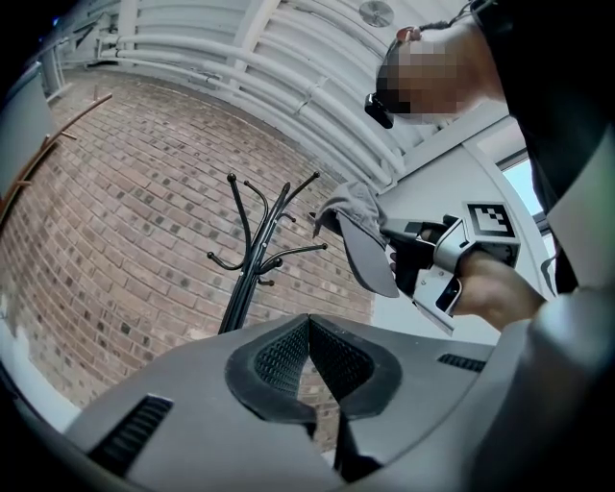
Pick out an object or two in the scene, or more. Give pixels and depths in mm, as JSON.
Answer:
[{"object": "cap", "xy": [363, 240], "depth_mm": 204}, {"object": "stand", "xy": [253, 274], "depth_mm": 367}]

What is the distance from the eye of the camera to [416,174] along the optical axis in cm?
123.0

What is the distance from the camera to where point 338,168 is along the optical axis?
51.65 inches

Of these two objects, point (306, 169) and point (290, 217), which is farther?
point (306, 169)

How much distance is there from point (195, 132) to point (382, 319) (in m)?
1.801

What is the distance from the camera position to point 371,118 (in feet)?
3.493

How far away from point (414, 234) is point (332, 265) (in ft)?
2.474

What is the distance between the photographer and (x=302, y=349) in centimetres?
9.3

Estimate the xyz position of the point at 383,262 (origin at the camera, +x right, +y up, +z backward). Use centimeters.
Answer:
(11.7, -2.7, -20.3)

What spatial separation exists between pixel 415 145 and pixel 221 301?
81.32 inches

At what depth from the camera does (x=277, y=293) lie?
2.196ft

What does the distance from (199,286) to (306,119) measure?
1326 millimetres

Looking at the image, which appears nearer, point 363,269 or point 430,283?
point 430,283

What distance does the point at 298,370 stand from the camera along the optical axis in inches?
3.36

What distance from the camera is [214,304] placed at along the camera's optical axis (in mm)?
512

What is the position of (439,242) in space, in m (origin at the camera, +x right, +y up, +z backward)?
(0.150, 0.002, -0.130)

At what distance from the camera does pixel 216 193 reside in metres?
0.641

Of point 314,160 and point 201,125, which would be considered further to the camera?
point 314,160
